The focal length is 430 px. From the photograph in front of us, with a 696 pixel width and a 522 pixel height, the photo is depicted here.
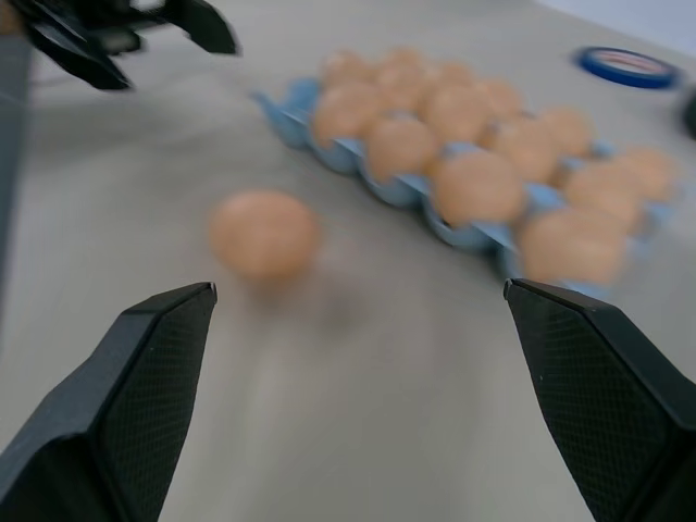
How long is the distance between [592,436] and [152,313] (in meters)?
0.076

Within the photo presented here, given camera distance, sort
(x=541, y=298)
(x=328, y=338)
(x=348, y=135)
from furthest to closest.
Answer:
1. (x=348, y=135)
2. (x=328, y=338)
3. (x=541, y=298)

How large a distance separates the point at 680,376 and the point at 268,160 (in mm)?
248

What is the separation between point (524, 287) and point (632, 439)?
0.042 meters

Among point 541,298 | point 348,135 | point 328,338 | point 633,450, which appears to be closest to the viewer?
point 633,450

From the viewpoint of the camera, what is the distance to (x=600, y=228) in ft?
0.590

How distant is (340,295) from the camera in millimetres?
194

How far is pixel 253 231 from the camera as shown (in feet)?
0.583

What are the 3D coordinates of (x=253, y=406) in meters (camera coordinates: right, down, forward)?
(-0.032, 0.052, 0.153)

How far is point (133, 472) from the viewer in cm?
6.2

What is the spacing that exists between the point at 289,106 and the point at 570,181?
170 millimetres

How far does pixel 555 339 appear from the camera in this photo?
0.267ft

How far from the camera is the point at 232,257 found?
0.593 feet

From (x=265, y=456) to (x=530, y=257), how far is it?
0.436 ft

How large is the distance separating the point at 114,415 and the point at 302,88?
26.3cm

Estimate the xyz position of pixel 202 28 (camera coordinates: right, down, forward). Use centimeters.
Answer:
(-9.5, -15.7, 28.8)

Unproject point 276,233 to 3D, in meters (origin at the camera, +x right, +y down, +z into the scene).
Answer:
(-0.027, -0.011, 0.179)

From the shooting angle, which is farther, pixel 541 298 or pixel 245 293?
pixel 245 293

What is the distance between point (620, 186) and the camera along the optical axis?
0.202 m

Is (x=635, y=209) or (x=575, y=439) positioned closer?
(x=575, y=439)

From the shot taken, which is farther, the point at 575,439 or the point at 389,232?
the point at 389,232

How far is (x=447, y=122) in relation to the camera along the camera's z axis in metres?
0.240

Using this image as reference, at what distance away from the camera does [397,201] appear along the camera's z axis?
9.38 inches
